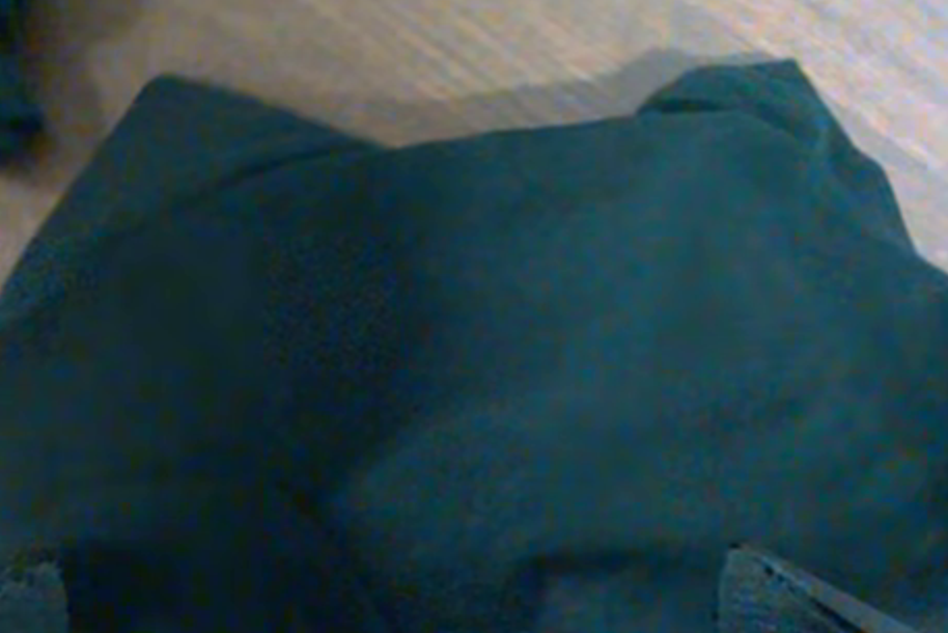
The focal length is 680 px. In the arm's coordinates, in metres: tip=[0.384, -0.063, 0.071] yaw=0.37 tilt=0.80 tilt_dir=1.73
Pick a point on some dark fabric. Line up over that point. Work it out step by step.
Dark fabric: pixel (426, 387)
Spot straight below the gripper: (328, 577)
Error right in the image ≈ 0.025 m
Error up in the image ≈ 0.049 m
Image right, in the arm's axes = (cos(yaw), sin(yaw)) = (cos(0.37), sin(0.37)) = (0.932, 0.362)
Image up, in the arm's axes = (-sin(yaw), cos(yaw)) = (-0.362, 0.932)
Move = error right * image right + error up * image up = 0.025 * (0.932, 0.362) + 0.049 * (-0.362, 0.932) = (0.006, 0.055) m
Goal = tip + move = (0.384, -0.063) + (0.006, 0.055) = (0.390, -0.008) m
Length of the move = sqrt(0.006^2 + 0.055^2) = 0.055 m
Lined up already (within 0.02 m)? 0.055 >= 0.02, so no
